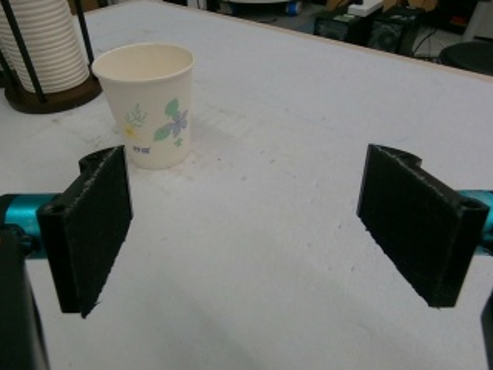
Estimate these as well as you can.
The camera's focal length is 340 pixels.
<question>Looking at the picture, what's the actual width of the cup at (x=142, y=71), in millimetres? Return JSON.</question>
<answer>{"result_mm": 58}</answer>
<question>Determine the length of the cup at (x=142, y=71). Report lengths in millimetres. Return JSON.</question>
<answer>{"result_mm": 98}</answer>
